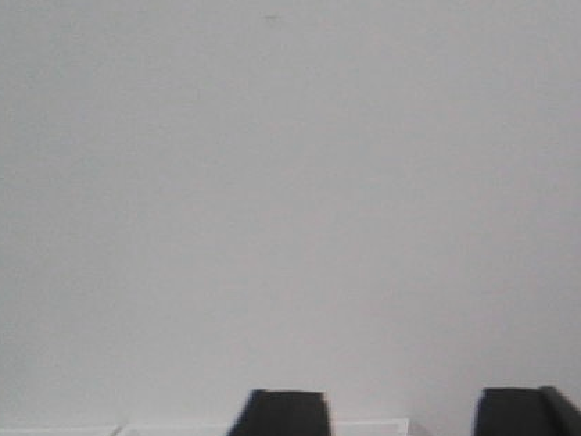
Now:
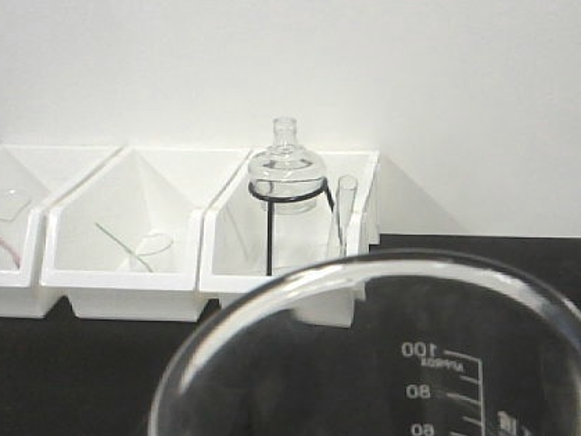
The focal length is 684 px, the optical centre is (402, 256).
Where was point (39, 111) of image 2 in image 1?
[33, 392]
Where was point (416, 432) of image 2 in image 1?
out of view
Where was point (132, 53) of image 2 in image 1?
[138, 326]
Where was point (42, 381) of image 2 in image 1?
out of view
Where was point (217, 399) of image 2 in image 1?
out of view
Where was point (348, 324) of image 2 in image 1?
out of view
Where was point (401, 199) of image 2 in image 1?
out of view
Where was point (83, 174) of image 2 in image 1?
out of view
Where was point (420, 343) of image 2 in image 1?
out of view
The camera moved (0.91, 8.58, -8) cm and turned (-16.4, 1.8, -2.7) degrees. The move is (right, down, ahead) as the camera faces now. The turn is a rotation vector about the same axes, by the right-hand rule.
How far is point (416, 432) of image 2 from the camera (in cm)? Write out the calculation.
Match in image 1: out of view, so can't triangulate
Depth ~ 12.6 cm
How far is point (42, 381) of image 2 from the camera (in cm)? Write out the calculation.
Match in image 1: out of view, so can't triangulate
Depth ~ 62.4 cm
